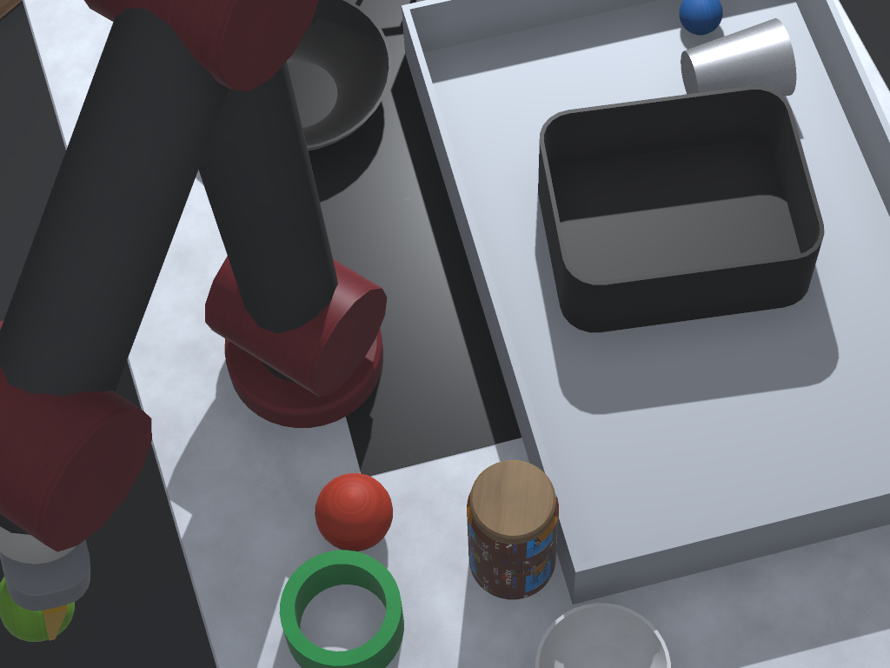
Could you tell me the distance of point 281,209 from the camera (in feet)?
4.581

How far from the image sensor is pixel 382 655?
1.538 metres

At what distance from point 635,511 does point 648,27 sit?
0.523 m

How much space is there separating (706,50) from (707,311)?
0.259 meters

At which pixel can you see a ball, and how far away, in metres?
(700, 16), 1.831 metres

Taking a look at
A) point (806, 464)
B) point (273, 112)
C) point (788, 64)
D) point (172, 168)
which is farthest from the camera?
point (788, 64)

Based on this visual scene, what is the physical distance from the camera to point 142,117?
116.7cm

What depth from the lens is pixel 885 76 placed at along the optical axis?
9.768 ft

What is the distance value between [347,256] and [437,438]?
20.8 centimetres

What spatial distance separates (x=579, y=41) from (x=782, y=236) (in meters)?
0.294

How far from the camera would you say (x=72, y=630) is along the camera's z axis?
257.4 cm

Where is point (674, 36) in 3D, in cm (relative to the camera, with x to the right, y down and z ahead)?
(22.9, -29.5, 186.5)

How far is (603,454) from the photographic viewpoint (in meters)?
1.650

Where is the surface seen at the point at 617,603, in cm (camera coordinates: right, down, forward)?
(14.6, 22.8, 158.8)

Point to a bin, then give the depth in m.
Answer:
(677, 209), 1.765 m

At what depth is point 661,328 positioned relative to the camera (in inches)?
67.27

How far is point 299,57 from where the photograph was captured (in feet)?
6.114

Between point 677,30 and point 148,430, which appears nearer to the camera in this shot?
point 148,430

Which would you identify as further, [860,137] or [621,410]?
[860,137]
